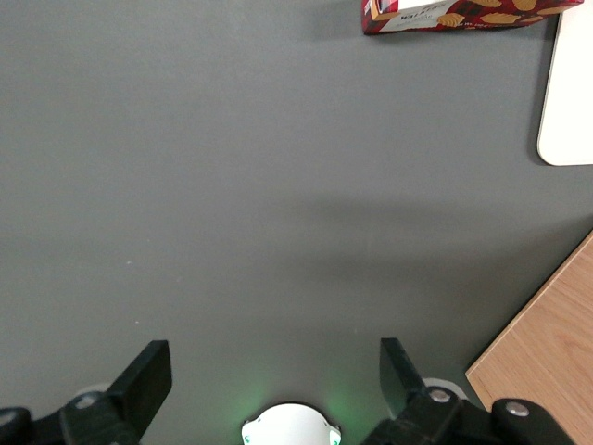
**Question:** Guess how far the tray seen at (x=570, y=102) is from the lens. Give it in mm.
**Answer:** Around 482 millimeters.

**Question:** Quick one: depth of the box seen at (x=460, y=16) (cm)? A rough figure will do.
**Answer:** The depth is 42 centimeters.

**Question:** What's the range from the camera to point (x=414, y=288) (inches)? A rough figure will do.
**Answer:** Depth: 23 inches.

